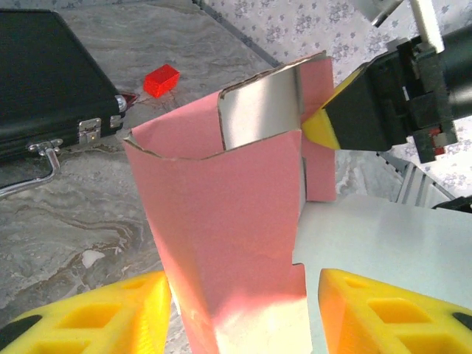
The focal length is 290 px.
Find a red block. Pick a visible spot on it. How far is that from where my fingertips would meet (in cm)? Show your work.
Where the fingertips would meet: at (243, 286), depth ≈ 9.3 cm
Red block: at (163, 79), depth ≈ 48.1 cm
Ahead = object depth - fingertip depth = 48.1 - 9.3 = 38.8 cm
Right of the fingertips ≈ -12.8 cm
Down from the fingertips ≈ -19.9 cm
Straight-line distance = sqrt(ahead^2 + right^2 + down^2) = sqrt(38.8^2 + (-12.8)^2 + (-19.9)^2) = 45.4 cm
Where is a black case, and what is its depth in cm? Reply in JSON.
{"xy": [57, 96], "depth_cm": 33.1}
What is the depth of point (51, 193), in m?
0.330
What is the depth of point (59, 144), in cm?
34.0
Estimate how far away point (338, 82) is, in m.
0.726
